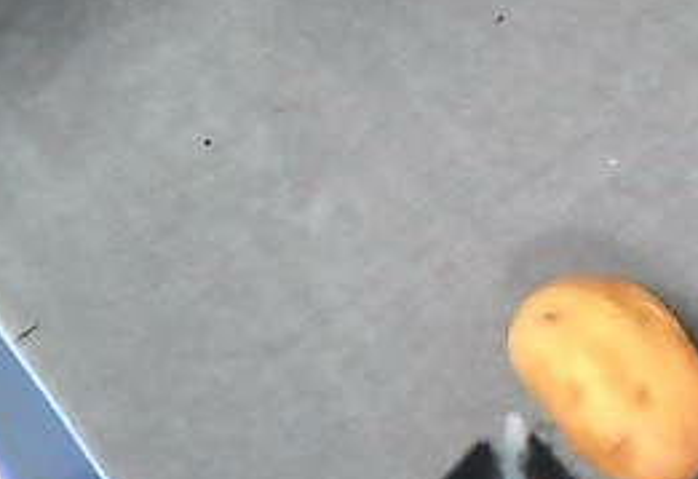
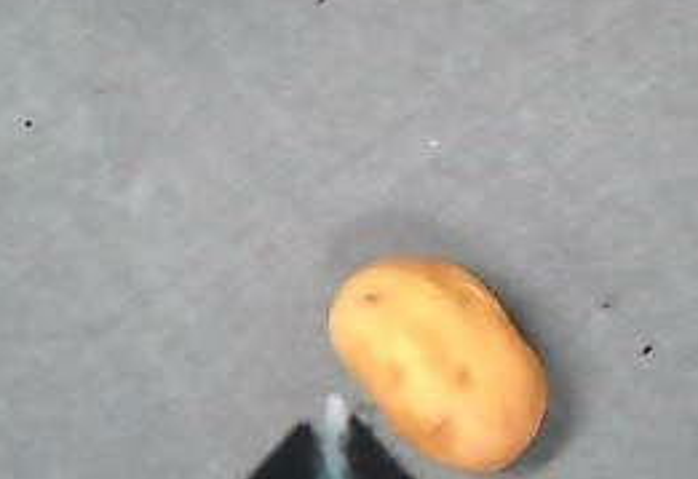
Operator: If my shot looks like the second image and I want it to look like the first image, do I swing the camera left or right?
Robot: left
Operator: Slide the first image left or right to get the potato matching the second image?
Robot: left
